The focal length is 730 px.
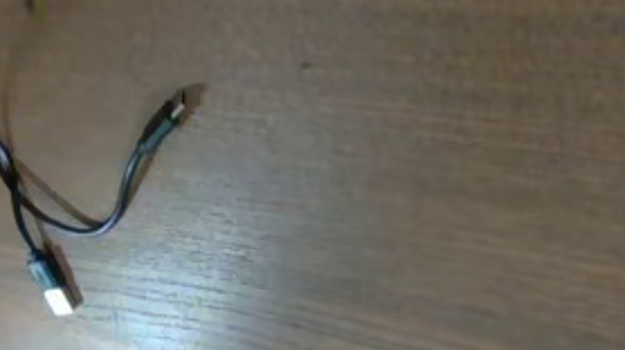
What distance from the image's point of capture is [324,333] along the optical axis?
10.24 inches

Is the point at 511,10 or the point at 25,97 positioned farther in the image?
the point at 25,97

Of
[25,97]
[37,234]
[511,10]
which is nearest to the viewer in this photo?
[511,10]

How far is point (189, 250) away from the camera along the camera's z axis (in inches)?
11.00

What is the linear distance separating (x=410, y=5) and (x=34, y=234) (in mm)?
213

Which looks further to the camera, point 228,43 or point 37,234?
point 37,234

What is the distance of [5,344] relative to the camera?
15.06 inches

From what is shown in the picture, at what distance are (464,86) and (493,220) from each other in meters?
0.04

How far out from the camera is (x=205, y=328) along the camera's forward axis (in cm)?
29.2

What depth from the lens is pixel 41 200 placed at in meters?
0.32

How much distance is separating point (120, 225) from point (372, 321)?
0.11 metres

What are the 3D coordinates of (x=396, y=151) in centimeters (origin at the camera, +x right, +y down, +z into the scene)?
(2.4, -0.6, 21.9)

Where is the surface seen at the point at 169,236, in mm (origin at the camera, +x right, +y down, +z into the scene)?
(-56, 24, 283)

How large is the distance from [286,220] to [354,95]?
0.05 meters

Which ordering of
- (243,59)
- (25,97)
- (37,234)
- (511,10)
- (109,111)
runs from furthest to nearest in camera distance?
(37,234) → (25,97) → (109,111) → (243,59) → (511,10)

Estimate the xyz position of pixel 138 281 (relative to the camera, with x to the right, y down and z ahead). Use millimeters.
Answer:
(-74, 45, 304)

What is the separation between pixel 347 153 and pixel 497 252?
5.4 cm

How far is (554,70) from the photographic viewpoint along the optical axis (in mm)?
189

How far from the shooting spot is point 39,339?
362 mm

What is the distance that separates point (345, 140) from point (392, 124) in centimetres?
1.7

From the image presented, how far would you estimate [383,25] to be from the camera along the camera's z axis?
8.17 inches

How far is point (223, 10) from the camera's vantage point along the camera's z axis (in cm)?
23.3

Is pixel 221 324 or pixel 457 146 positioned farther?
pixel 221 324
